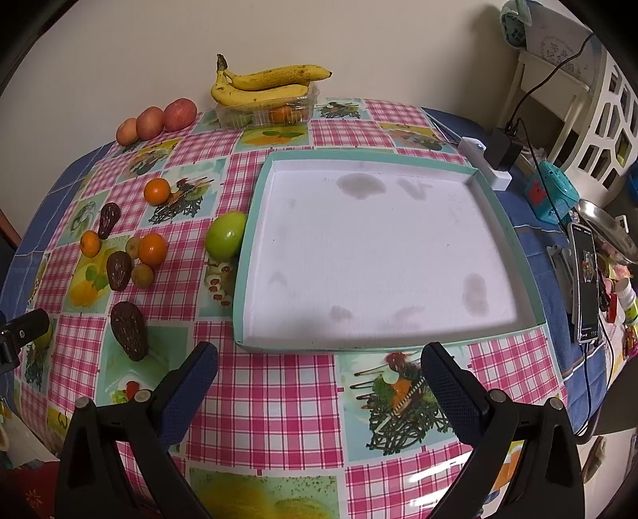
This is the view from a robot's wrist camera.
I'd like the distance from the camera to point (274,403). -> 16.6 cm
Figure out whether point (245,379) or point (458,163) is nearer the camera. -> point (245,379)
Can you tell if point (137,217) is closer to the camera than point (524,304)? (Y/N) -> N
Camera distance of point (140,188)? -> 29.9 cm
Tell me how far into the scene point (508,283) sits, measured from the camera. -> 21.5 cm
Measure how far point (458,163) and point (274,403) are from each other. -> 40.4 cm
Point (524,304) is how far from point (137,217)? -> 49.7 cm
